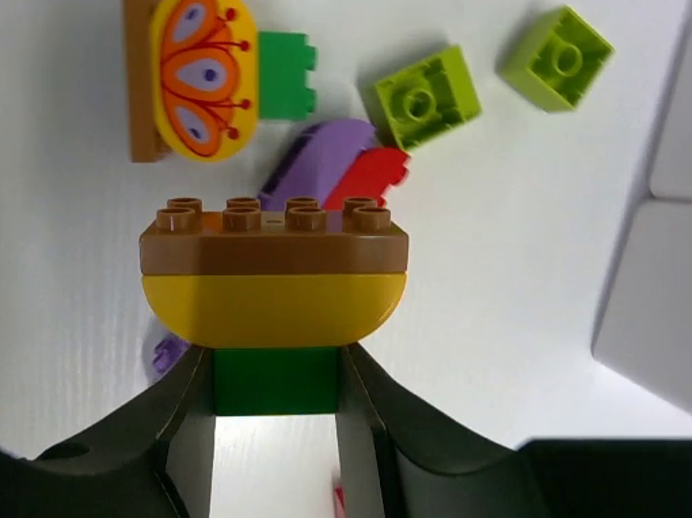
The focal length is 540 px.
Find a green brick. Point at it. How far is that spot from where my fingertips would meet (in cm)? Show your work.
Where the fingertips would meet: pixel (276, 348), depth ≈ 14.9 cm
Green brick: pixel (555, 61), depth ≈ 22.9 cm
Ahead = object depth − fingertip depth = 22.9 − 14.9 = 8.0 cm
Right of the fingertips ≈ 11.9 cm
Down from the fingertips ≈ -11.2 cm
Straight-line distance = √(ahead² + right² + down²) = √(8.0² + 11.9² + (-11.2)²) = 18.2 cm
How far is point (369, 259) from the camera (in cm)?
12.7
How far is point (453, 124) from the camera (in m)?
0.228
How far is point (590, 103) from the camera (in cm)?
25.8
